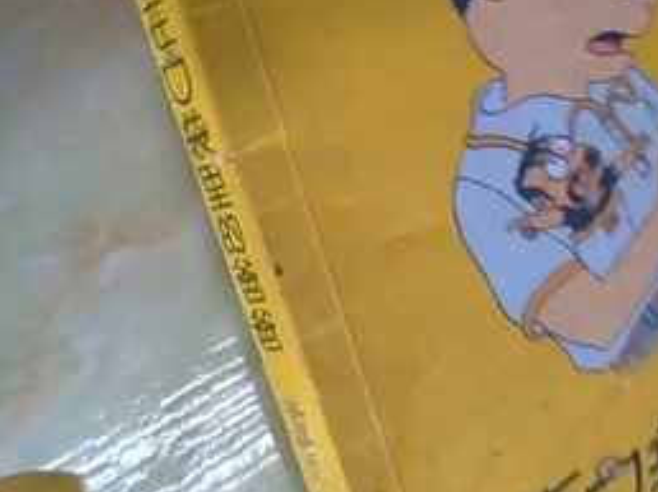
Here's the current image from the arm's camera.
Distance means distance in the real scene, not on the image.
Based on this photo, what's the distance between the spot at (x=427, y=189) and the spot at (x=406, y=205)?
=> 4mm
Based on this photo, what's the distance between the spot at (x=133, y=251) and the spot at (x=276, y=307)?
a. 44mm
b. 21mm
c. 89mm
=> b.
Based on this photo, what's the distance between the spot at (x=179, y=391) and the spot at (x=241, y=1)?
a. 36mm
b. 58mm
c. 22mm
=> b.
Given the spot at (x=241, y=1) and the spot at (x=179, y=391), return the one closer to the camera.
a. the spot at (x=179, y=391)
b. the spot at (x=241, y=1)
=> b.
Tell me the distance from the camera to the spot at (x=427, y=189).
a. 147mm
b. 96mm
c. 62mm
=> a.
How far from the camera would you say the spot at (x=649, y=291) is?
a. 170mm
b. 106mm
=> a.
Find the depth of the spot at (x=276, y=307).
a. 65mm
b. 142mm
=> b.
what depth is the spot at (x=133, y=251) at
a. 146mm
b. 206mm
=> a.
